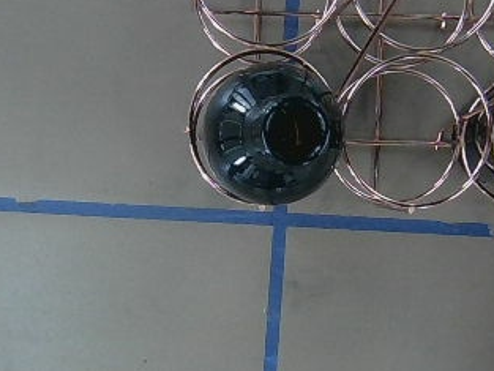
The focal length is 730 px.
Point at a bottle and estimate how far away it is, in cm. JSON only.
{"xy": [272, 117], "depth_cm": 26.7}
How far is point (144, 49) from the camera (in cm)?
50.9
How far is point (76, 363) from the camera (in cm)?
53.0
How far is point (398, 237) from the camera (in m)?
0.526
